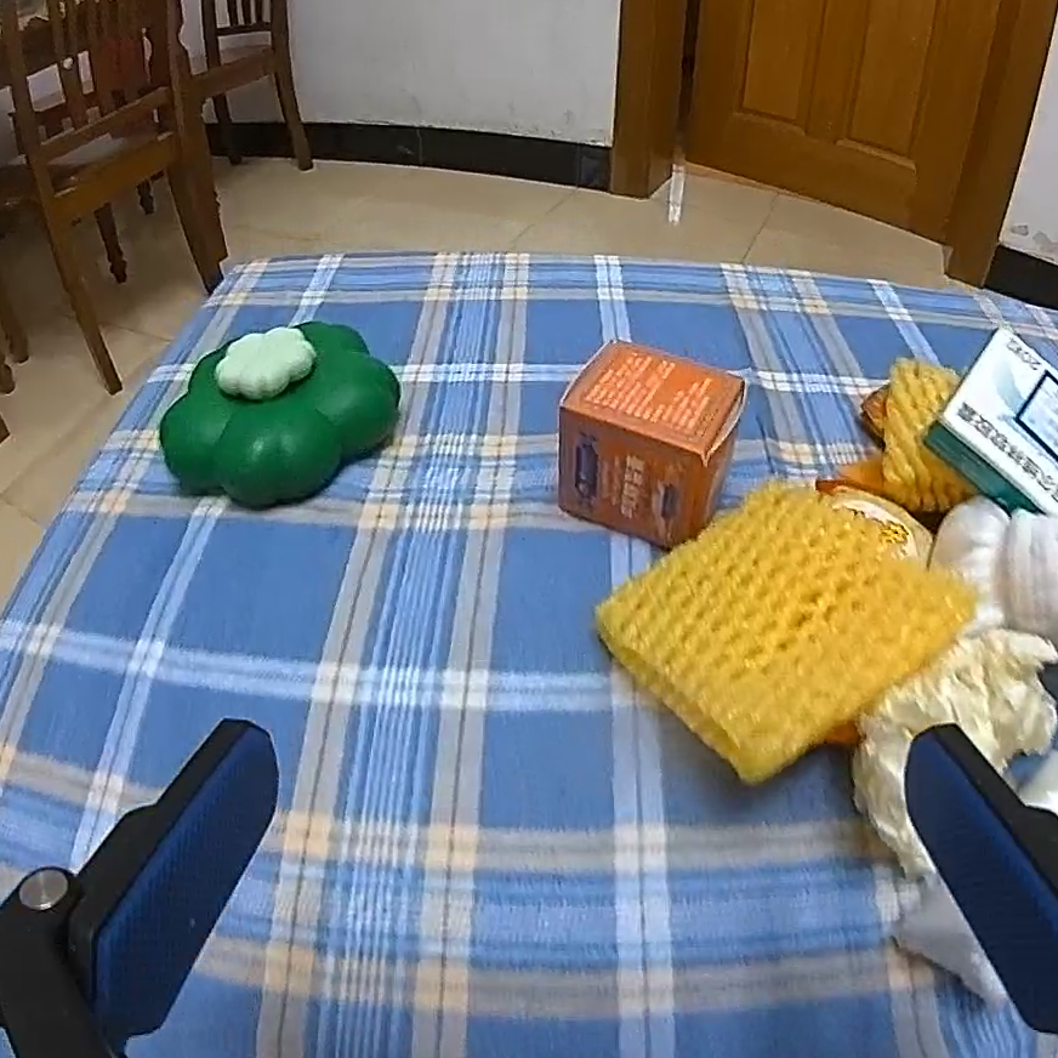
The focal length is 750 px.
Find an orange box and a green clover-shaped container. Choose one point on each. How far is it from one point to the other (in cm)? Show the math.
Orange box: pixel (648, 425), depth ≈ 21.9 cm
Green clover-shaped container: pixel (256, 451), depth ≈ 23.9 cm
Difference in the image plane ≈ 13.3 cm
Depth difference = 23.9 − 21.9 = 2.0 cm
Total distance = √(difference in the image plane² + depth difference²) = √(13.3² + 2.0²) = 13.4 cm
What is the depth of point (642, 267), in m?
0.381
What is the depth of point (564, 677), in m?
0.210
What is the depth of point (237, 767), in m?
0.091
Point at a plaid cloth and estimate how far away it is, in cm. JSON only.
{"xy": [527, 988], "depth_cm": 14.8}
